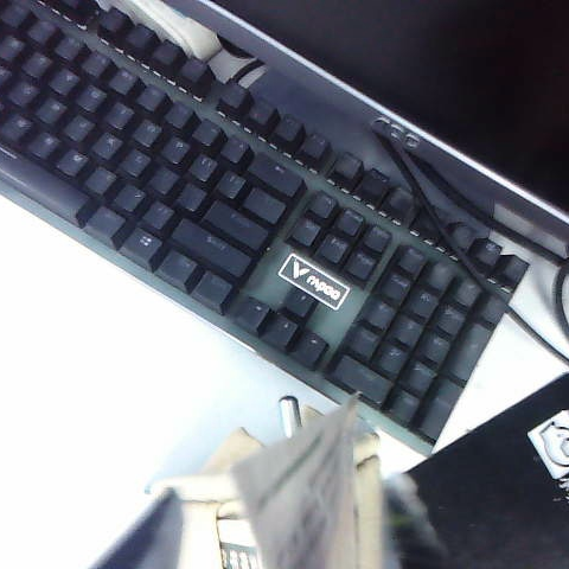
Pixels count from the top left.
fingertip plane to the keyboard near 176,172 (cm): 25
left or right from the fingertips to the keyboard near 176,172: left
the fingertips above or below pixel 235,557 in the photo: above
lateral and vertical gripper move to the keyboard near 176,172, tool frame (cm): left 9 and down 3
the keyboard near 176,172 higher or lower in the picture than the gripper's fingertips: higher
